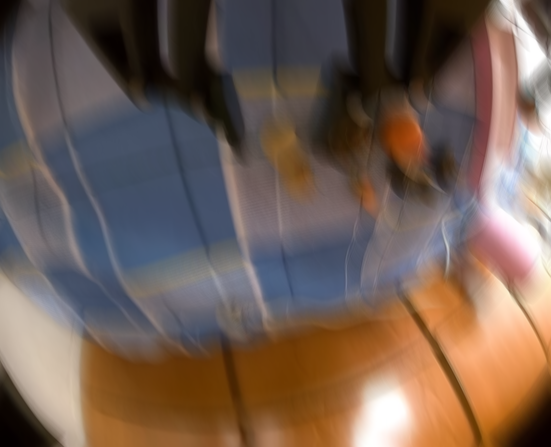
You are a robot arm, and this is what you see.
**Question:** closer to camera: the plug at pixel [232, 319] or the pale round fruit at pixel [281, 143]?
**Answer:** pale round fruit

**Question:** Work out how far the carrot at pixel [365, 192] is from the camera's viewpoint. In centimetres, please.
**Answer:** 18.4

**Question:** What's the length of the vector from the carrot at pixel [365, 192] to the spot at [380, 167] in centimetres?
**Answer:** 3.6

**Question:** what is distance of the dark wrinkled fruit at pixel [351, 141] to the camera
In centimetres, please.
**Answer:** 14.1

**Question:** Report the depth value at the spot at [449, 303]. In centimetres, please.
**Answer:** 33.8

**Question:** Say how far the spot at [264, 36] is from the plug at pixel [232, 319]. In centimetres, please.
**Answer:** 30.2

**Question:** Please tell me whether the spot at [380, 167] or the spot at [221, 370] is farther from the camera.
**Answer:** spot at [221, 370]

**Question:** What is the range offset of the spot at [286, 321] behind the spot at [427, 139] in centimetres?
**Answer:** 13.6

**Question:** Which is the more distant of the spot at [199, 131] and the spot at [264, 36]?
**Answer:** spot at [199, 131]

